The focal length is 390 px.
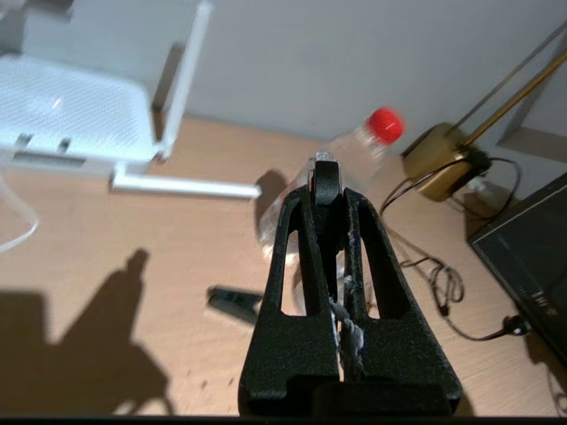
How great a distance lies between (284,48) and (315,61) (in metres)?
0.052

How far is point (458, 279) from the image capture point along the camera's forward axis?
2.111 feet

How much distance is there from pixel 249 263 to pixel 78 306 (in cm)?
18.1

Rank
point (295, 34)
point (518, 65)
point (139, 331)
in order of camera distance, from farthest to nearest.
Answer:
1. point (518, 65)
2. point (295, 34)
3. point (139, 331)

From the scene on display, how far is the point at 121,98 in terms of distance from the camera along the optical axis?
44.2 cm

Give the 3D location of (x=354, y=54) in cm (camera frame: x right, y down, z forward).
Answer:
(10.1, -22.4, 54.1)

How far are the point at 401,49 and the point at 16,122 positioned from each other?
0.493 m

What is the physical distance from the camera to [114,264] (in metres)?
0.379

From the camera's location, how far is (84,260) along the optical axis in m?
0.368

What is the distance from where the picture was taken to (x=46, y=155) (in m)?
0.372

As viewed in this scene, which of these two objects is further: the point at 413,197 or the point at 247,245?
the point at 413,197

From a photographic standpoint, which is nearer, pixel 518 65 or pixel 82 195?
pixel 82 195

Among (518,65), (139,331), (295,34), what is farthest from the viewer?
(518,65)

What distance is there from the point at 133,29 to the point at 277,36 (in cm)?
16.8

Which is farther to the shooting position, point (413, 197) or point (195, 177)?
point (413, 197)

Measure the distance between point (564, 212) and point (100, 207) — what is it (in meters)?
0.679

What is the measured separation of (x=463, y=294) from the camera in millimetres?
623

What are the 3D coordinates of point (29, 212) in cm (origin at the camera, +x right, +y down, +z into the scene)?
(-23.8, 0.0, 36.2)

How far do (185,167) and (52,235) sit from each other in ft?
0.592

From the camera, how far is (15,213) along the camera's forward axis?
35.4 centimetres

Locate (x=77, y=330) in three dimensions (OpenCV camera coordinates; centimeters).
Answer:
(-17.7, 10.2, 32.9)

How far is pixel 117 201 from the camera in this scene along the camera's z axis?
0.415 metres

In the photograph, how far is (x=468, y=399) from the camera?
1.600 feet
